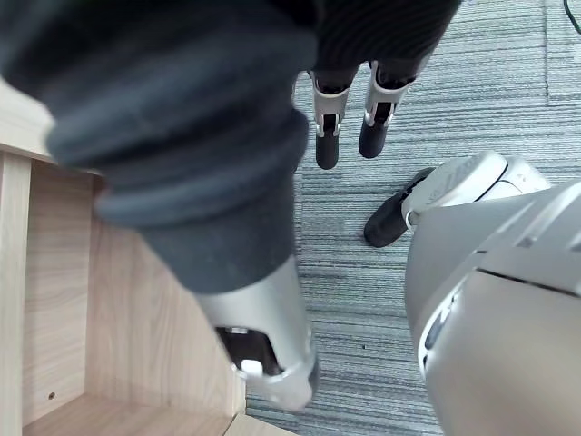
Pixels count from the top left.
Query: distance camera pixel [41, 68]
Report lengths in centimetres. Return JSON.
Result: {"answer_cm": 4.2}
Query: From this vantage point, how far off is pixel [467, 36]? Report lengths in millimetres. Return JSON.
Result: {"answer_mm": 517}
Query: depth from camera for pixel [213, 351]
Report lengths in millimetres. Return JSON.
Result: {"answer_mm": 540}
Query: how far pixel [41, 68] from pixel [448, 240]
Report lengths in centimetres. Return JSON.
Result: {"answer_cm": 18.5}
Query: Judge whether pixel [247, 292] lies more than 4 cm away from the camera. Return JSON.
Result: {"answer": true}
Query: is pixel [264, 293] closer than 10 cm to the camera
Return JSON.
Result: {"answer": true}
